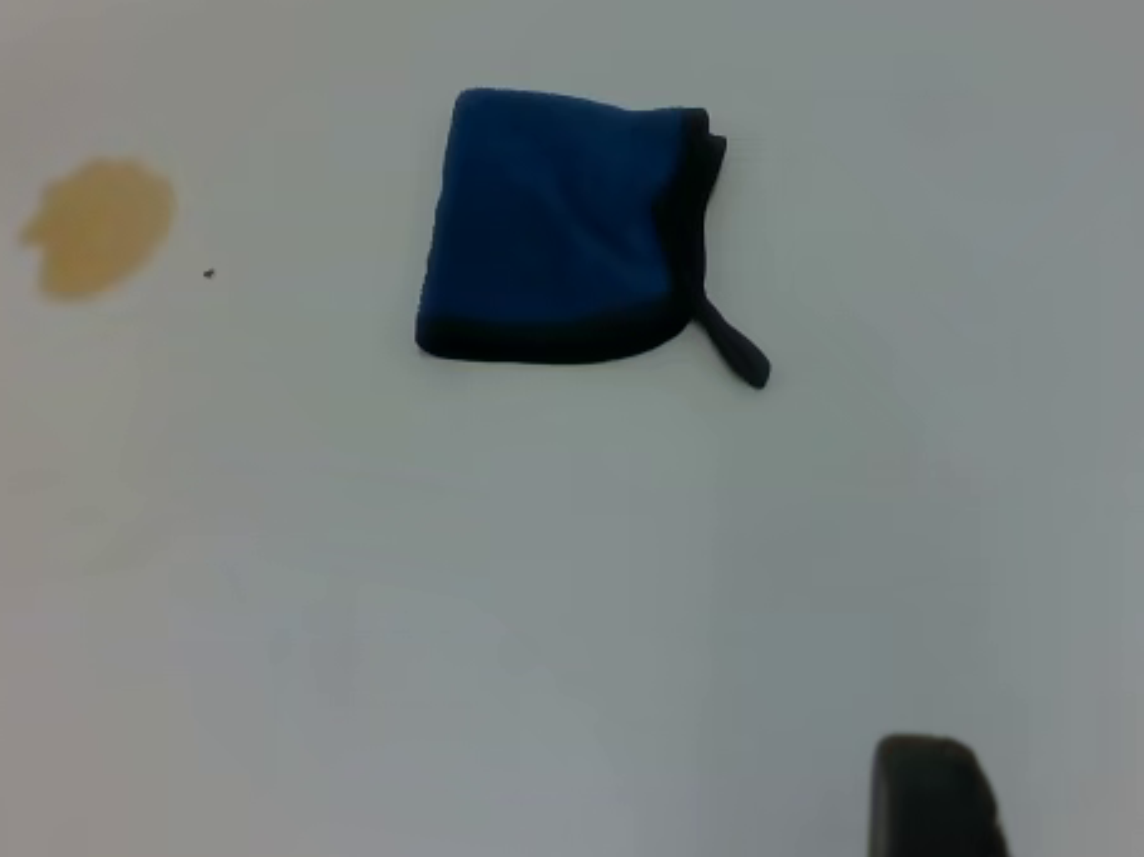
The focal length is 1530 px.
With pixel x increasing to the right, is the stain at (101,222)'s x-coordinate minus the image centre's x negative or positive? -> negative
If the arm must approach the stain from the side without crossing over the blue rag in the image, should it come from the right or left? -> left
